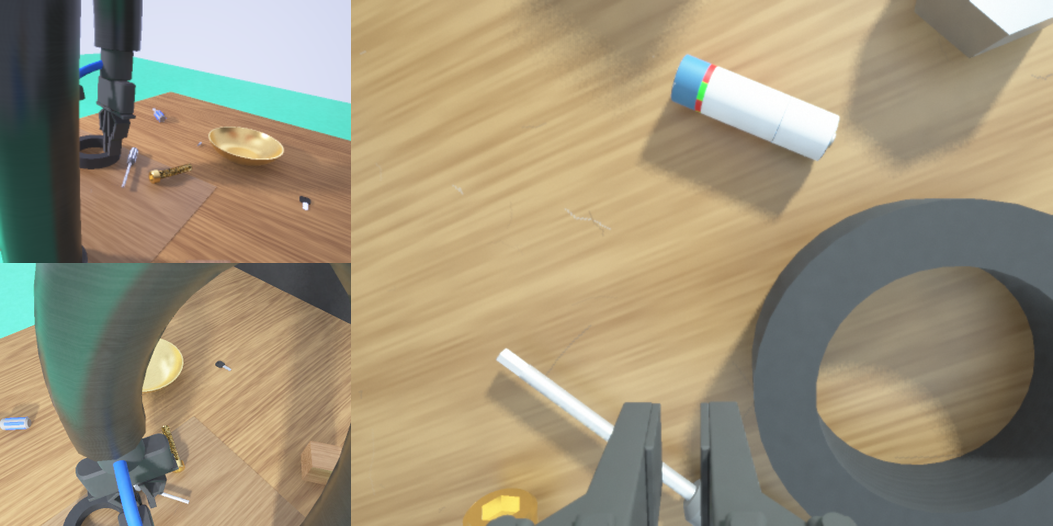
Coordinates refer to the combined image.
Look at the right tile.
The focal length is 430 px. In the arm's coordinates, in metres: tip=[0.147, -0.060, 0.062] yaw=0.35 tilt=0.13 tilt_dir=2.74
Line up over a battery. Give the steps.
Battery: at (754, 107)
Going straight down, the gripper lands at: (696, 375)
Offset right in the picture ≈ 0.019 m
Offset up in the picture ≈ 0.090 m
Picture right, in the arm's axes = (cos(yaw), sin(yaw)) = (cos(0.35), sin(0.35)) = (0.939, 0.343)
Picture up, in the arm's axes = (-sin(yaw), cos(yaw)) = (-0.343, 0.939)
Move = offset right × picture right + offset up × picture up = 0.019 × (0.939, 0.343) + 0.090 × (-0.343, 0.939) = (-0.013, 0.091) m
New position = tip + move = (0.147, -0.060) + (-0.013, 0.091) = (0.134, 0.031) m
Length of the move = √((-0.013)² + 0.091²) = 0.092 m
Already lined up (within 0.02 m)? 0.092 ≥ 0.02, so no
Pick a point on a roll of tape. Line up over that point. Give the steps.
Roll of tape: at (825, 298)
Going straight down, the gripper lands at: (696, 375)
Offset right in the picture ≈ 0.040 m
Offset up in the picture ≈ 0.036 m
Picture right, in the arm's axes = (cos(yaw), sin(yaw)) = (cos(0.35), sin(0.35)) = (0.939, 0.343)
Picture up, in the arm's axes = (-sin(yaw), cos(yaw)) = (-0.343, 0.939)
Move = offset right × picture right + offset up × picture up = 0.040 × (0.939, 0.343) + 0.036 × (-0.343, 0.939) = (0.025, 0.048) m
New position = tip + move = (0.147, -0.060) + (0.025, 0.048) = (0.172, -0.012) m
Length of the move = √(0.025² + 0.048²) = 0.054 m
Already lined up (within 0.02 m)? 0.054 ≥ 0.02, so no
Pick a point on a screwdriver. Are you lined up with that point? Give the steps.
Screwdriver: at (600, 429)
Going straight down, the gripper lands at: (696, 375)
Offset right in the picture ≈ -0.032 m
Offset up in the picture ≈ -0.016 m
Picture right, in the arm's axes = (cos(yaw), sin(yaw)) = (cos(0.35), sin(0.35)) = (0.939, 0.343)
Picture up, in the arm's axes = (-sin(yaw), cos(yaw)) = (-0.343, 0.939)
Move = offset right × picture right + offset up × picture up = -0.032 × (0.939, 0.343) + (-0.016) × (-0.343, 0.939) = (-0.025, -0.026) m
New position = tip + move = (0.147, -0.060) + (-0.025, -0.026) = (0.122, -0.086) m
Length of the move = √((-0.025)² + (-0.026)²) = 0.036 m
Lined up (within 0.02 m)? 0.036 ≥ 0.02, so no
